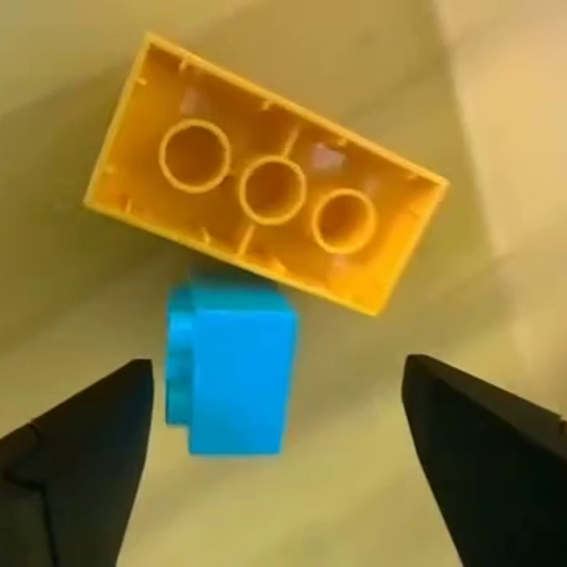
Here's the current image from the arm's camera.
If pixel rows were numbered from the bottom of the photo upward, which of the yellow block at (230, 172) or the blue block at (233, 317) would sit on a lower-numbered row? Return JSON. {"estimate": "the blue block"}
Which of the yellow block at (230, 172) or the blue block at (233, 317) leaves more empty space between itself and the top of the image? Return JSON. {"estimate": "the blue block"}
